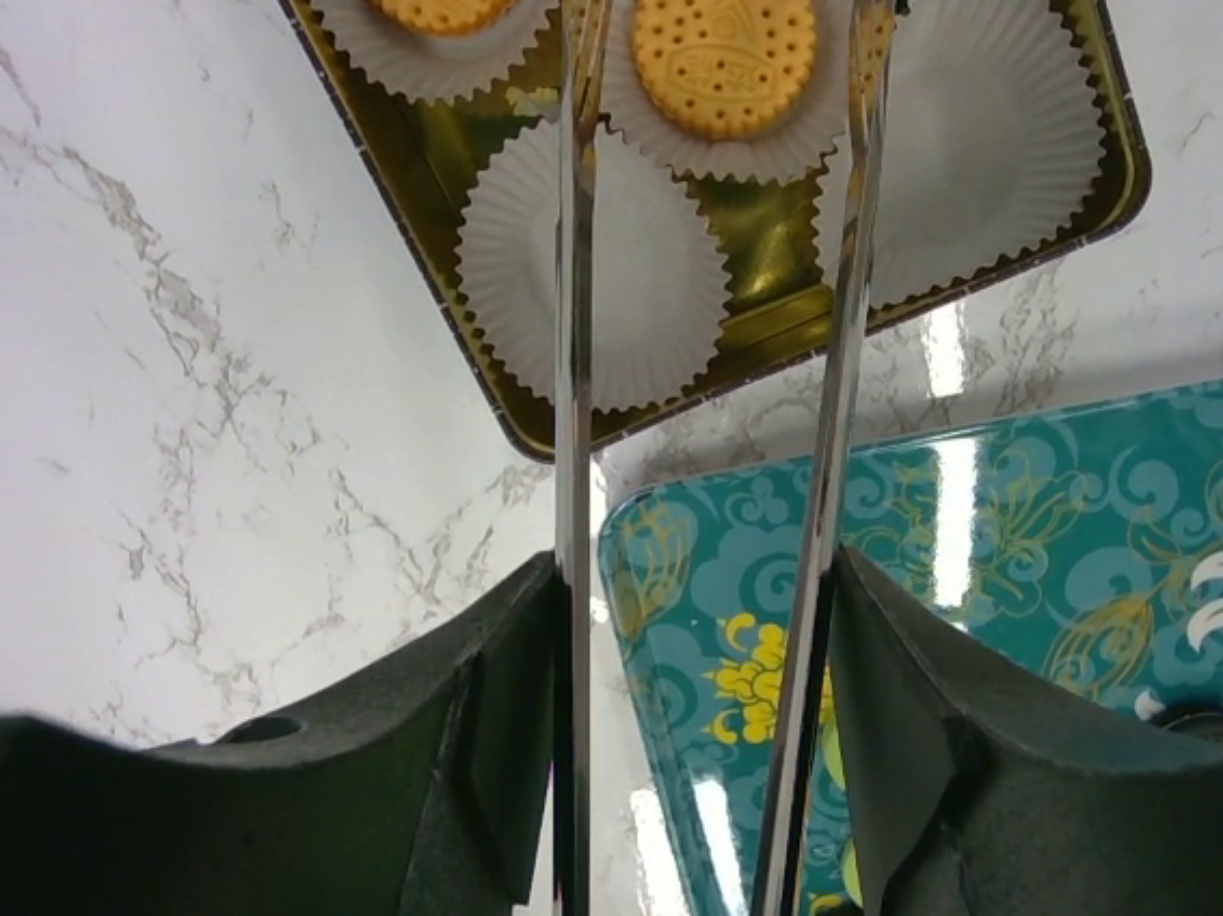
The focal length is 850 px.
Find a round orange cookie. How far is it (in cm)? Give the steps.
Location: (722, 14)
Endpoints: (634, 38), (815, 38)
Apparent size = 815 - 634 = 181 px
Physical size ~ 4.7 cm
Depth = focal length * physical size / apparent size = 850 * 4.7 / 181 = 22.1 cm
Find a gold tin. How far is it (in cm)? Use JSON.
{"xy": [424, 154], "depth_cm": 22.3}
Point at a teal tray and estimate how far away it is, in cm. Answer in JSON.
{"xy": [1103, 539], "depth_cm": 27.9}
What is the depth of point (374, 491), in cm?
28.2
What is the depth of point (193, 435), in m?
0.276
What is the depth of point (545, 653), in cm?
12.1
